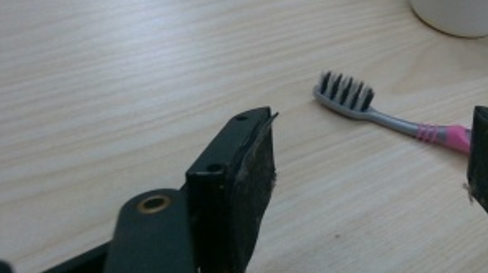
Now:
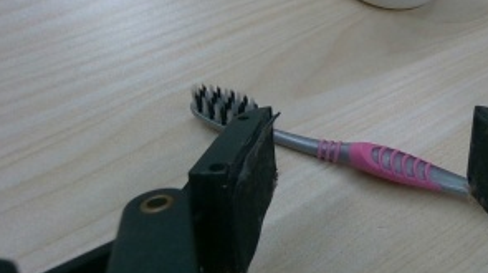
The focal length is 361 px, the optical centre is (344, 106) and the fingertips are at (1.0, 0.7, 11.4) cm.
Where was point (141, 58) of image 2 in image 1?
[262, 56]
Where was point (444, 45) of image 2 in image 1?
out of view
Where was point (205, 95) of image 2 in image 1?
[330, 78]
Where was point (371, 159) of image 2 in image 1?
[465, 139]
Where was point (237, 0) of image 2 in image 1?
[334, 21]
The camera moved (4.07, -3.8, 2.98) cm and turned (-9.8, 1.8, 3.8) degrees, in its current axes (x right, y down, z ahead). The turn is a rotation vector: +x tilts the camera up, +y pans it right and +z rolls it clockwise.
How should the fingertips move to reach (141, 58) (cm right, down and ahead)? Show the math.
Match in image 1: (262, 56)
Lens distortion: small
With the camera's turn undone = (262, 56) rotated by (9.8, -1.8, -3.8) degrees = (241, -3)
Disparity in x = 241 - 141 = 100 px
Pixels from centre = 241 - 344 = -103 px
Depth = (focal length * move right - pixels from centre * move ahead) / disparity = (361 * 4.07 - (-103) * 2.98) / 100 = (1469.27 - (-306.94)) / 100 = 1776.21 / 100 = 17.8 cm
Right of the camera = (x - centre x) * depth / focal length = (141 - 344) * 17.8 / 361 = -10.0 cm
Down from the camera = (y - centre y) * depth / focal length = (58 - 106) * 17.8 / 361 = -2.4 cm
From the fingertips = (right, down, depth) - fingertips = (-10.0, -2.4, 17.8) - (1.0, 0.7, 11.4) = (-11.0, -3.1, 6.4) cm
Is that point where the fingertips would close? no
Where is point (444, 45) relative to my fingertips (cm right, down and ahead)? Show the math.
Match in image 1: out of view, so can't triangulate
Estimated depth ~ 19.7 cm
Right of the camera = (x - centre x) * depth / focal length = (444 - 344) * 19.7 / 361 = 5.5 cm
Down from the camera = (y - centre y) * depth / focal length = (45 - 106) * 19.7 / 361 = -3.3 cm
From the fingertips = (right, down, depth) - fingertips = (5.5, -3.3, 19.7) - (1.0, 0.7, 11.4) = (4.5, -4.0, 8.3) cm
Is that point where the fingertips would close? no
